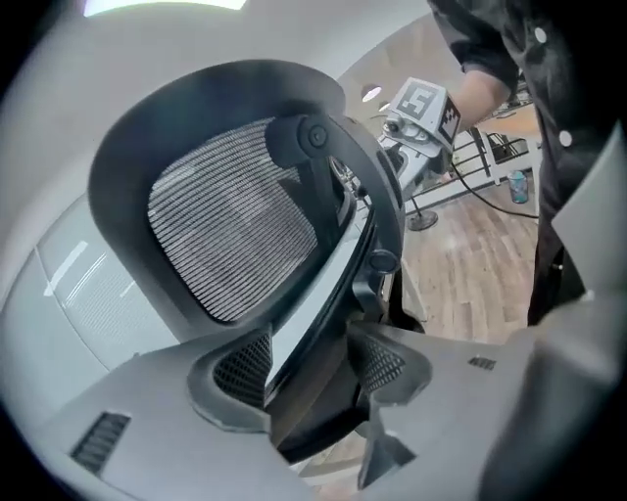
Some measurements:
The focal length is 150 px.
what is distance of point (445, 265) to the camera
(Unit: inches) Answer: Around 37.6 inches
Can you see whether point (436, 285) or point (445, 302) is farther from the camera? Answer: Point (436, 285)
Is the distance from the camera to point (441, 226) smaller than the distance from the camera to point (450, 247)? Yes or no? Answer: No
